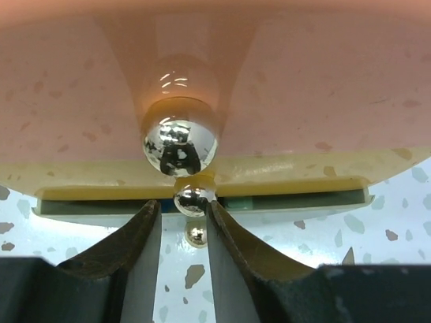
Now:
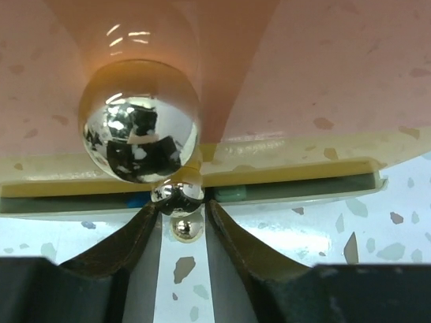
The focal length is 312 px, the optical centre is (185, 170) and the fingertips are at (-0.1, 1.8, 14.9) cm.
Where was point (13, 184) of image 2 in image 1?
[54, 188]
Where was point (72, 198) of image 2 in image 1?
[102, 202]
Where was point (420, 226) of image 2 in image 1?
[413, 243]
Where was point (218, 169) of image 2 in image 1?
[230, 181]
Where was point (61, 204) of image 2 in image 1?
[93, 211]
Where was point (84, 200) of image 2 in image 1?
[112, 205]
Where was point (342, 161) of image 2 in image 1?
[338, 178]
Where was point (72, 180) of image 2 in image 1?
[101, 186]
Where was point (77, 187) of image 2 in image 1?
[106, 193]
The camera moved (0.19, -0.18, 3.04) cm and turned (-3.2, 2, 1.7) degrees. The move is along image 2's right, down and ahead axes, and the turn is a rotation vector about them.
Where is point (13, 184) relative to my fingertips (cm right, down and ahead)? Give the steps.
Match in image 1: (54, 188)
Lens distortion: small
With the camera's turn undone = (54, 188) rotated by (3.2, -2, -1.7) degrees = (42, 175)
Parallax in x = 42 - 13 = 29 px
Pixels from centre = 42 - 185 = -143 px
Depth = (focal length · move right - pixels from centre · move ahead) / parallax = (312 · 0.19 - (-143) · 3.04) / 29 = (59.28 - (-434.72)) / 29 = 494 / 29 = 17.0 cm
Right of the camera = (x - centre x) · depth / focal length = (13 - 185) · 17.0 / 312 = -9.4 cm
Down from the camera = (y - centre y) · depth / focal length = (184 - 170) · 17.0 / 312 = 0.8 cm
Offset = (right, down, depth) - fingertips = (-9.4, 0.8, 17.0) - (-0.1, 1.8, 14.9) = (-9.3, -1.0, 2.1) cm
Would closing now pinch that exact spot? no
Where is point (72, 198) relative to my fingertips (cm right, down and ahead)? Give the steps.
Match in image 1: (102, 202)
Lens distortion: small
With the camera's turn undone = (102, 202) rotated by (3.2, -2, -1.7) degrees = (91, 187)
Parallax in x = 91 - 72 = 19 px
Pixels from centre = 91 - 185 = -94 px
Depth = (focal length · move right - pixels from centre · move ahead) / parallax = (312 · 0.19 - (-94) · 3.04) / 19 = (59.28 - (-285.76)) / 19 = 345.04 / 19 = 18.2 cm
Right of the camera = (x - centre x) · depth / focal length = (72 - 185) · 18.2 / 312 = -6.6 cm
Down from the camera = (y - centre y) · depth / focal length = (198 - 170) · 18.2 / 312 = 1.6 cm
Offset = (right, down, depth) - fingertips = (-6.6, 1.6, 18.2) - (-0.1, 1.8, 14.9) = (-6.5, -0.2, 3.3) cm
Would closing now pinch that exact spot? no
